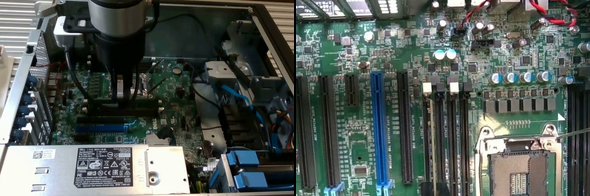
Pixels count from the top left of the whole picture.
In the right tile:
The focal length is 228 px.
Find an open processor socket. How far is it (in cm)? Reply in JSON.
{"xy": [520, 176], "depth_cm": 19.5}
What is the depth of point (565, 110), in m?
0.194
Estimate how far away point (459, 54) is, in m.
0.187
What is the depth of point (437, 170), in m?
0.192
